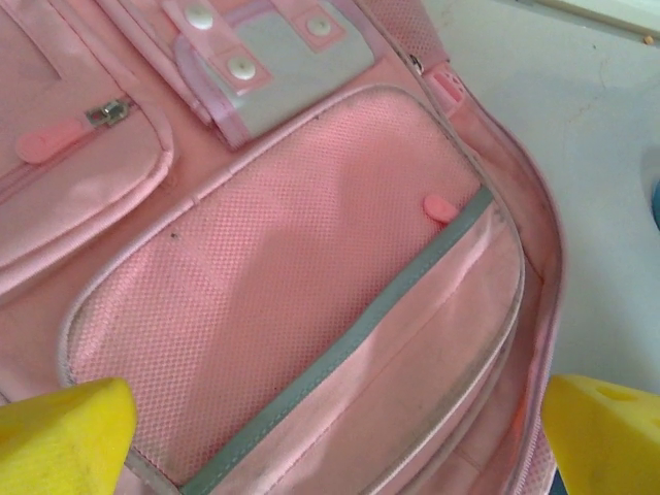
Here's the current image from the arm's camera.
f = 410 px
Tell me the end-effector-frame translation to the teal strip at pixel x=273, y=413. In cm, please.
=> 2.6 centimetres left, 6.5 centimetres down, 5.1 centimetres forward
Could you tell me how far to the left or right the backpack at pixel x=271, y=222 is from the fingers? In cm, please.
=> 3.1 centimetres left
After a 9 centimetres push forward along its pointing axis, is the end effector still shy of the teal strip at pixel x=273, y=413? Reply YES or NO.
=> NO
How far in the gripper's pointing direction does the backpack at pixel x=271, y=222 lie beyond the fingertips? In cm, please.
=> 11.0 centimetres
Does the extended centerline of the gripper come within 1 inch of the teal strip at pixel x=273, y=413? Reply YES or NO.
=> NO
